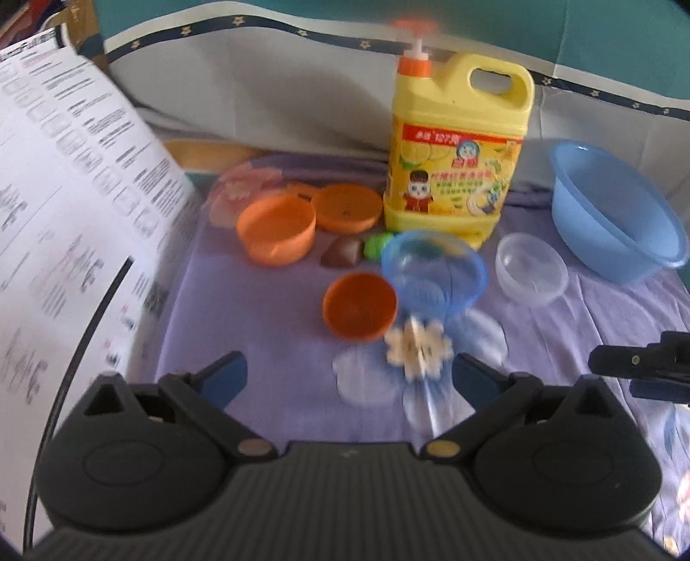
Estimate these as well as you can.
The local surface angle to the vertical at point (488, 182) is 3 deg.
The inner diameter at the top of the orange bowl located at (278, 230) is 8.6 cm.
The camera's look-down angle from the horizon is 50 deg.
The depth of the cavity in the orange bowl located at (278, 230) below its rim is 2.5 cm.
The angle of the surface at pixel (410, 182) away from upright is 1 deg.
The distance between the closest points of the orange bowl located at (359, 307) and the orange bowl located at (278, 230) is 7.1 cm.
